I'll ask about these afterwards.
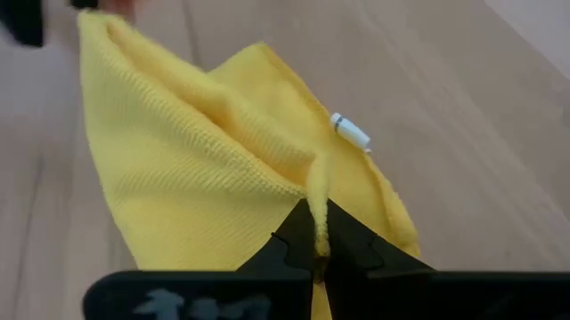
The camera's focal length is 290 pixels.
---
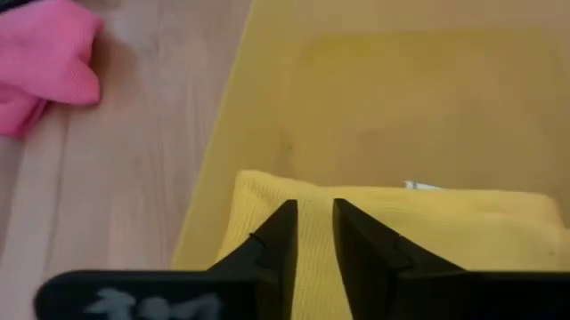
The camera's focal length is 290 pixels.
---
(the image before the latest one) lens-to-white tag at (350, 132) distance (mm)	150
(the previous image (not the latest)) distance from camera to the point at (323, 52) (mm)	188
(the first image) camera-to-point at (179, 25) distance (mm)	226
